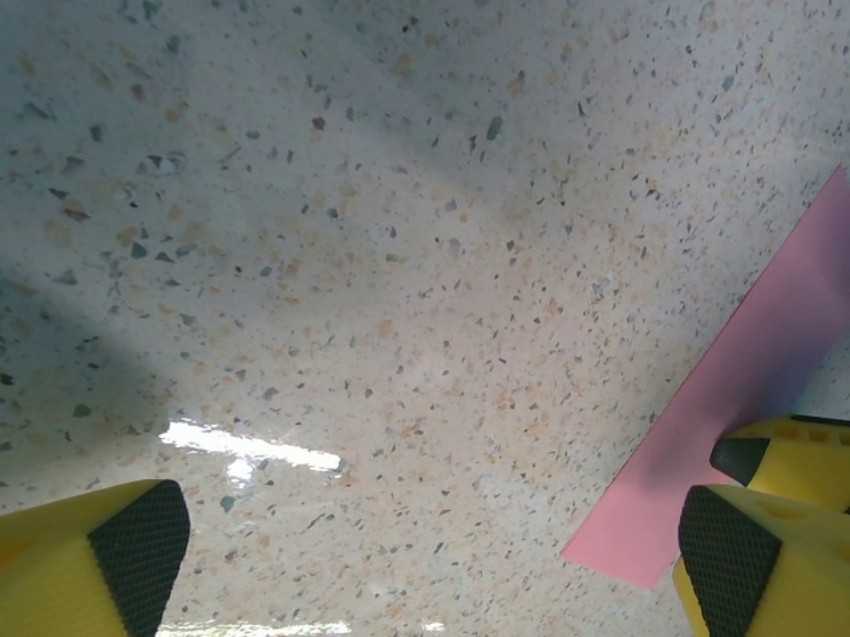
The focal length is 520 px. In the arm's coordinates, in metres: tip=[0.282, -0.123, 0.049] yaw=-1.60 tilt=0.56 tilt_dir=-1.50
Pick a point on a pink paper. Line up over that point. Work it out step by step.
Pink paper: pixel (792, 317)
Where the gripper would land: (345, 403)
Error right in the picture ~ 0.211 m
Error up in the picture ~ -0.025 m, after correcting for the viewing angle (in raw pixels, the point is above the landing spot)
Picture right, in the arm's axes = (cos(yaw), sin(yaw)) = (cos(-1.60), sin(-1.60)) = (-0.029, -1.000)
Picture up, in the arm's axes = (-sin(yaw), cos(yaw)) = (1.000, -0.029)
Move = error right * picture right + error up * picture up = 0.211 * (-0.029, -1.000) + (-0.025) * (1.000, -0.029) = (-0.031, -0.210) m
Target = tip + move = (0.282, -0.123) + (-0.031, -0.210) = (0.251, -0.333) m
Length of the move = sqrt((-0.031)**2 + (-0.210)**2) = 0.212 m
Lined up before the move (within 0.02 m)? 0.212 >= 0.02, so no
